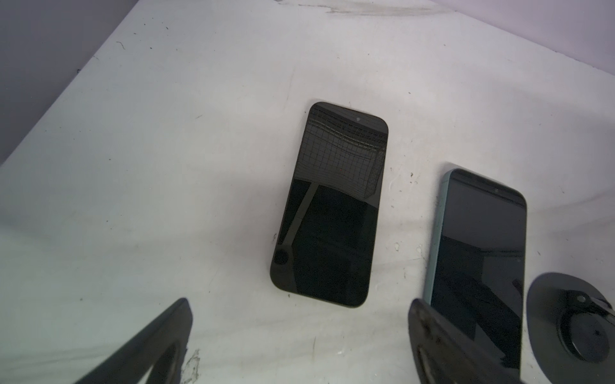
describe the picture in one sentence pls Two phones with dark screens lie on a scuffed white surface, with a dark round object at the right edge and two dark gripper fingertips at the bottom.
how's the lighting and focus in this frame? Lighting is a bit dim and flat, but the main items are reasonably sharp, with reflections on the glossy surfaces.
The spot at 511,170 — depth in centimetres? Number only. 20.6
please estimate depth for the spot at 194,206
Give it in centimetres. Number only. 16.4
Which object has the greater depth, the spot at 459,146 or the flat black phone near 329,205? spot at 459,146
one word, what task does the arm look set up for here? Picking
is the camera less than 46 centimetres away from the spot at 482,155 yes
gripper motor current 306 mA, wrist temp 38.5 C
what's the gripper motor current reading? The gripper motor current is 306 mA.
